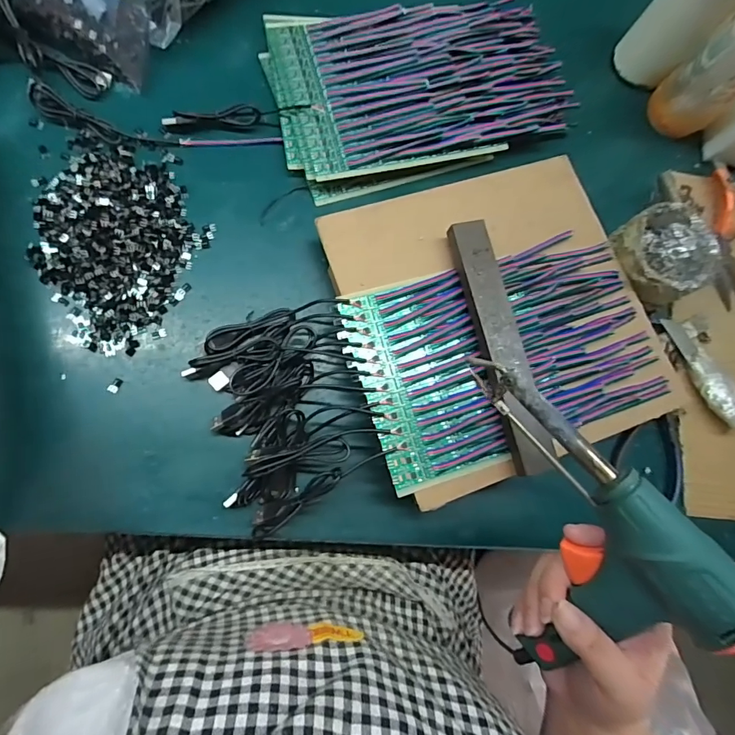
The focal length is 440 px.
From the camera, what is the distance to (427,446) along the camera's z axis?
35.2 cm

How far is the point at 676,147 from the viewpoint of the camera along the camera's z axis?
51.7 cm

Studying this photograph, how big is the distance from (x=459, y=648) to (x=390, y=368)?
0.279m

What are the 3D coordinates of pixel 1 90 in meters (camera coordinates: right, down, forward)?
(-0.335, -0.253, 0.387)

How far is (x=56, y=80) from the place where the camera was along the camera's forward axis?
1.258ft

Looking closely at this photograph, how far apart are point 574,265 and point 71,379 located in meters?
0.437

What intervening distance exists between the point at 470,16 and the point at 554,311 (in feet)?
1.066

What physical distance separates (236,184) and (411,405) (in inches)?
10.24

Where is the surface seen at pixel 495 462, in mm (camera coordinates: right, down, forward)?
(99, 74, 353)

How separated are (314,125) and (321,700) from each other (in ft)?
1.417

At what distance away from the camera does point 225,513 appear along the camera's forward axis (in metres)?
0.342

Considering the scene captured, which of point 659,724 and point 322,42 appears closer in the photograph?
point 322,42

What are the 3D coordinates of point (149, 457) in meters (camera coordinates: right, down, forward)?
(-0.174, 0.072, 0.343)

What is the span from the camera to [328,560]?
39.0 centimetres

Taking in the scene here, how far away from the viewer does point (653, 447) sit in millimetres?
436

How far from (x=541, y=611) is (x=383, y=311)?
240mm

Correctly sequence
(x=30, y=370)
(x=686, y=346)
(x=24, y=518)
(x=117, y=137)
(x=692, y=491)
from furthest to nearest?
(x=692, y=491), (x=686, y=346), (x=117, y=137), (x=30, y=370), (x=24, y=518)

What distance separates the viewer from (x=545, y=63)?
47.6cm

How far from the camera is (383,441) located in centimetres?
34.7

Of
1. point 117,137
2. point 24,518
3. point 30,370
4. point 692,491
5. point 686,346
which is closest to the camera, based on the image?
point 24,518

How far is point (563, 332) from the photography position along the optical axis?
1.303 ft

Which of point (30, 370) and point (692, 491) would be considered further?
point (692, 491)

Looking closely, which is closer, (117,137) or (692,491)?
(117,137)
